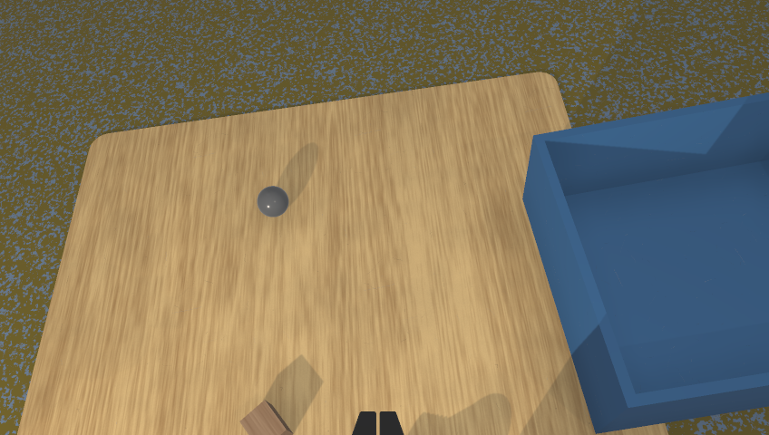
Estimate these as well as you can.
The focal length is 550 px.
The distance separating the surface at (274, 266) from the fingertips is 34.0 centimetres.
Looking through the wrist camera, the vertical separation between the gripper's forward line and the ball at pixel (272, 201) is 0.7 centimetres up.
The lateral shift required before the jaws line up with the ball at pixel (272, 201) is 8.5 centimetres to the left.
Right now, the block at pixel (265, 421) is 27.8 centimetres from the gripper tips.
